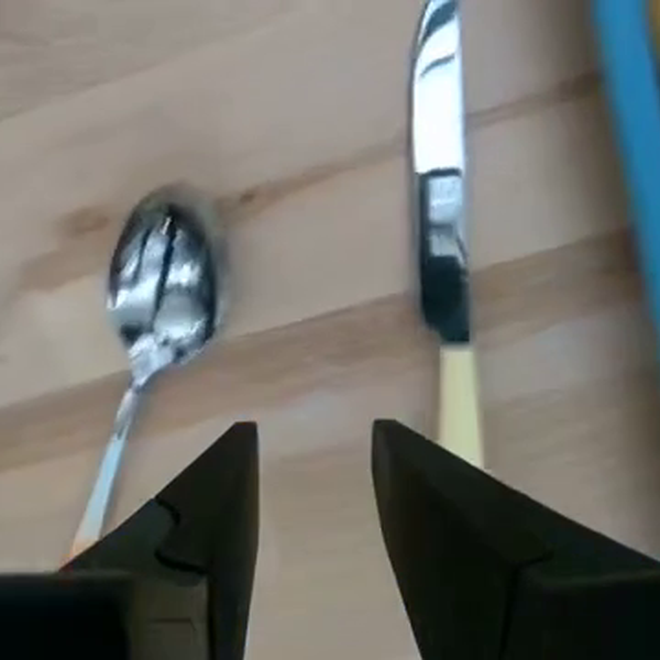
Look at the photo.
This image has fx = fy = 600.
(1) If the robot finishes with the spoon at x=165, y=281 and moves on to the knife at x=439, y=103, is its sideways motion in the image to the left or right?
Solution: Right
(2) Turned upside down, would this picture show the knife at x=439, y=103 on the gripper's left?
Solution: Yes
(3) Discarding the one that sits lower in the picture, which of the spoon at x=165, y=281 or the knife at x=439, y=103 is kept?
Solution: The knife
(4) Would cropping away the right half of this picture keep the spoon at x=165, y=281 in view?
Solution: Yes
